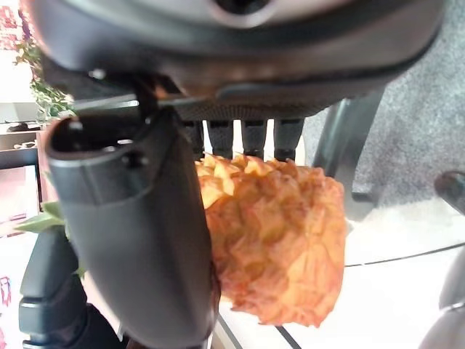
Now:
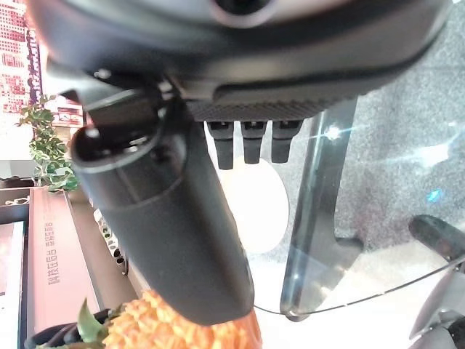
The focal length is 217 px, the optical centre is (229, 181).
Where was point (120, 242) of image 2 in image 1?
on the gripper
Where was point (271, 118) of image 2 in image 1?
on the gripper
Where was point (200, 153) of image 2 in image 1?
on the gripper
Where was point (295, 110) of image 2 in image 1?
on the gripper
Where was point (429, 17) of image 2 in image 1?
on the gripper
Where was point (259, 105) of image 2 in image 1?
on the gripper
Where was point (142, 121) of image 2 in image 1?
on the gripper
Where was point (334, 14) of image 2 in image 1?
on the gripper
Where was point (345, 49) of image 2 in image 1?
on the gripper
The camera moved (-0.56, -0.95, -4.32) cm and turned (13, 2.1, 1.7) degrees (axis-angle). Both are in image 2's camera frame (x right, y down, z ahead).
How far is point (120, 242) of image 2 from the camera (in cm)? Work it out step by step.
Match in image 1: it moves with the camera, so can't triangulate
Depth ≈ 5.7 cm
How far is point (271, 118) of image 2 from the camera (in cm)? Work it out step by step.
Match in image 1: it moves with the camera, so can't triangulate
Depth ≈ 8.2 cm
